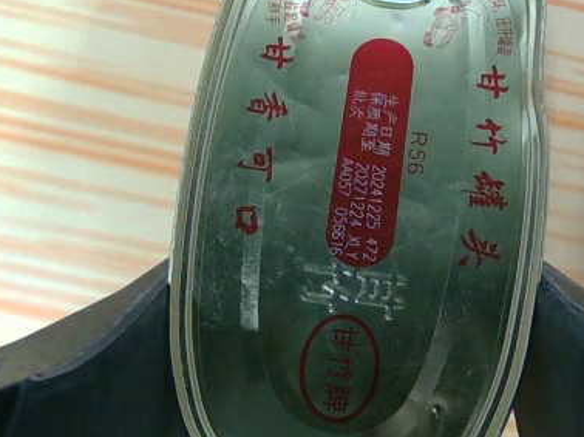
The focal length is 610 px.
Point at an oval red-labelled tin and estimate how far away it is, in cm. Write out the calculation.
Pixel: (339, 360)
Edges: (340, 315), (340, 422)
Size in pixels = 422 - 315 = 107 px
Real size ≈ 1.9 cm
Distance from the camera = focal length · real size / size in pixels = 610 · 1.9 / 107 = 10.8 cm
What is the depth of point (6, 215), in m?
0.18
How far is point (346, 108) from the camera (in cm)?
12.0
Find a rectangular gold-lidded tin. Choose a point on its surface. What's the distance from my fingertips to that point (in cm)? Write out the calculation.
Where the fingertips would meet: pixel (353, 261), depth ≈ 14.9 cm
Rectangular gold-lidded tin: pixel (363, 210), depth ≈ 11.6 cm
Ahead = object depth - fingertip depth = 11.6 - 14.9 = -3.3 cm
Right of the fingertips ≈ 0.2 cm
Down from the fingertips ≈ -1.3 cm
Total distance = √(ahead² + right² + down²) = √((-3.3)² + 0.2² + (-1.3)²) = 3.6 cm
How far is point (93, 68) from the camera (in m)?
0.19
